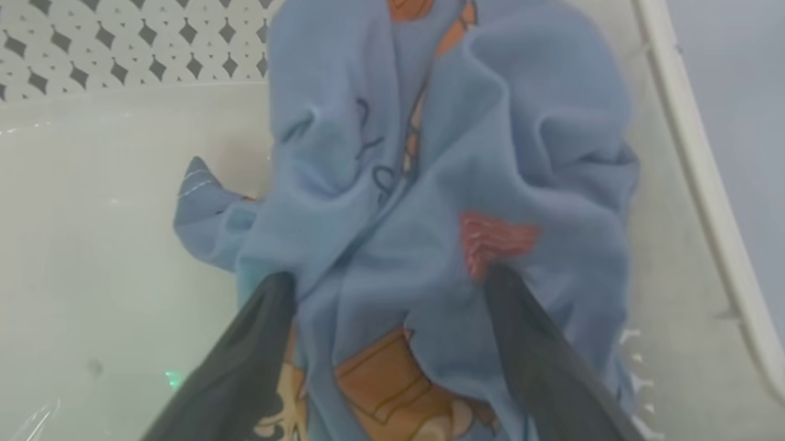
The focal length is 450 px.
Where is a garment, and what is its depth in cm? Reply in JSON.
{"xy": [454, 162], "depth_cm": 8.5}
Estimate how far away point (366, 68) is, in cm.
9.0
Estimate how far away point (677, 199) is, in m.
0.284
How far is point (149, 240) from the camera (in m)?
0.166
